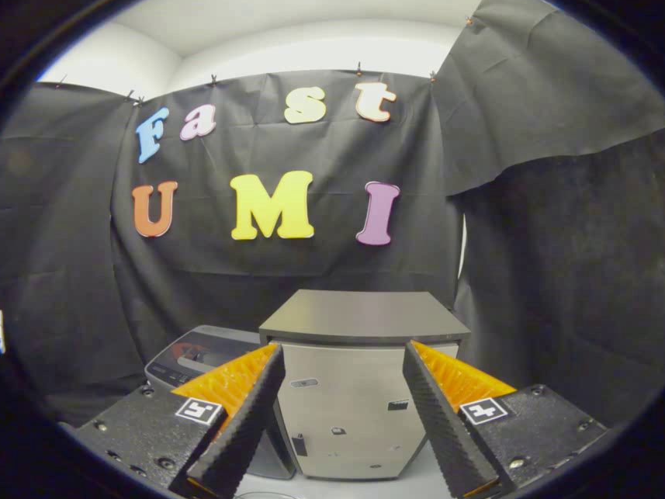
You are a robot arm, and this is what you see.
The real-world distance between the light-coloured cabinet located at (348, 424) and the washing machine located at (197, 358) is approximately 0.492 m.
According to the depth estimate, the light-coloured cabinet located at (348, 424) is 0.432 m from the camera.
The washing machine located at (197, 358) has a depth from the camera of 0.614 m.
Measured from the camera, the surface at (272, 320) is 0.476 m away.
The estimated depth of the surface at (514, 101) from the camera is 0.424 m.
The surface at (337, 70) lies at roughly 1.002 m from the camera.
